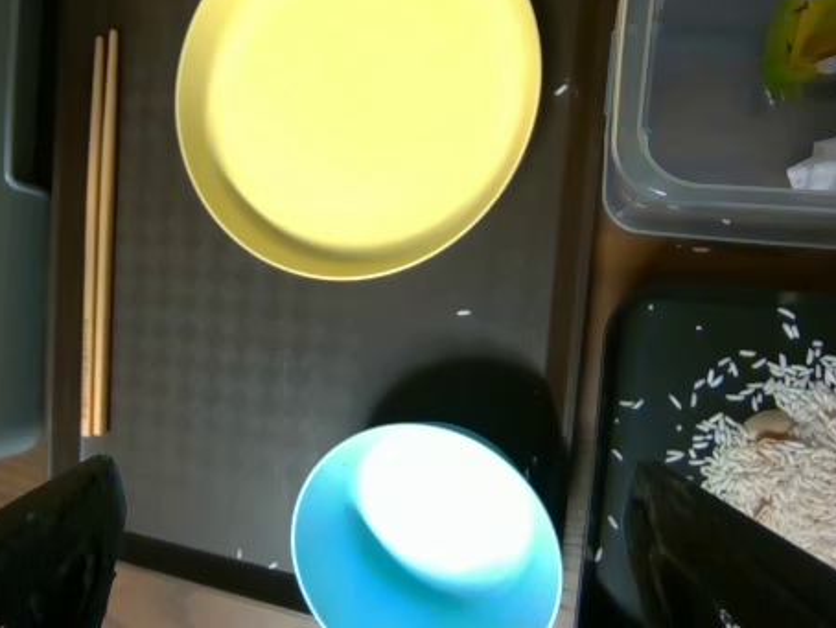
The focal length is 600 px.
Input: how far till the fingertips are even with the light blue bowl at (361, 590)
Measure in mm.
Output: Around 128 mm forward.
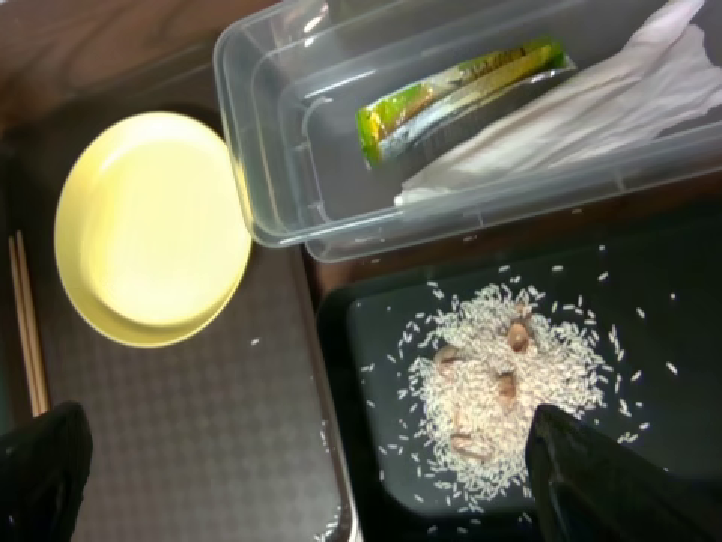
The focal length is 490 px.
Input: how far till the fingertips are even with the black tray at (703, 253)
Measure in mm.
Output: Around 189 mm forward.
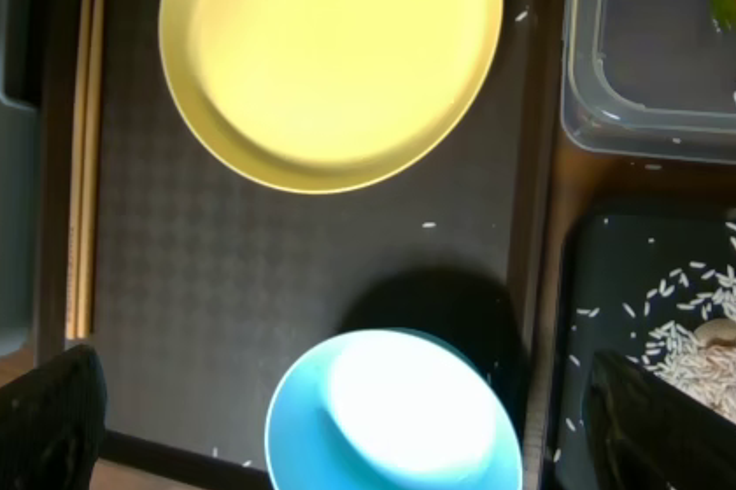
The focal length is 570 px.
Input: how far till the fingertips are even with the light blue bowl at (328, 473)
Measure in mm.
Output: Around 131 mm forward.
